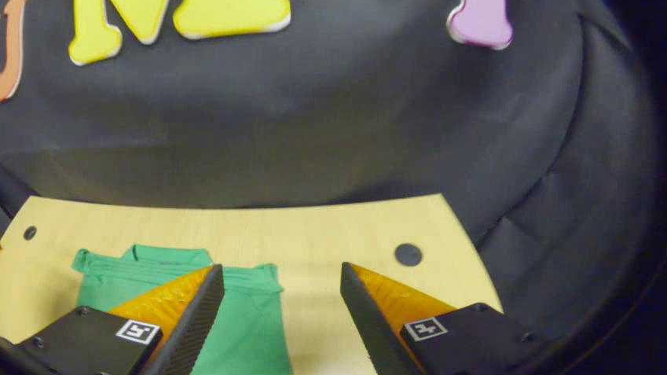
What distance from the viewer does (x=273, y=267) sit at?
37.1cm

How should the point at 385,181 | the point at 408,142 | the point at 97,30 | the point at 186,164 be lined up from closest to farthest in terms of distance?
the point at 97,30 < the point at 186,164 < the point at 408,142 < the point at 385,181

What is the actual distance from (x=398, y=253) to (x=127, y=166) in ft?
1.653

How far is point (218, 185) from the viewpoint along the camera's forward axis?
40.6cm

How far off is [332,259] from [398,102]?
29.1cm

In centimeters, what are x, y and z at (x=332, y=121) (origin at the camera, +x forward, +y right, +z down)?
(34.9, 0.1, -10.5)

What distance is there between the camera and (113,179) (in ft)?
1.129

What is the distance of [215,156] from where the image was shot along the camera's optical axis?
13.93 inches

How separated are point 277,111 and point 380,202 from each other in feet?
0.985

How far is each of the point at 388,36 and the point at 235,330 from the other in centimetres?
48.4

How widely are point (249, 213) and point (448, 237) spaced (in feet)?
1.277

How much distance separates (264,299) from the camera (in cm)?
32.6

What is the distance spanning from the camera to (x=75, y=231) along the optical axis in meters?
0.315

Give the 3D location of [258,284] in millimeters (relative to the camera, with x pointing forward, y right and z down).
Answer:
(344, -105, 168)

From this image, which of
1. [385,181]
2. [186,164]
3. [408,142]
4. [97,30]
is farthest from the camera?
[385,181]

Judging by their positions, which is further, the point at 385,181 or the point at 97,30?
the point at 385,181

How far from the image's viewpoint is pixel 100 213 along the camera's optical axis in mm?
373

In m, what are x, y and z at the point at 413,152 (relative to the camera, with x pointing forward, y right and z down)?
(0.428, 0.144, -0.066)

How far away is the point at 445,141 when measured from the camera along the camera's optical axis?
1.384ft

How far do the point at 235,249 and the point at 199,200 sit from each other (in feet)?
0.433

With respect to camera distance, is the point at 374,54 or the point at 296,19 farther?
the point at 374,54

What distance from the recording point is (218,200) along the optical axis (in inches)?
17.18

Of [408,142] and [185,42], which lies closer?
[185,42]
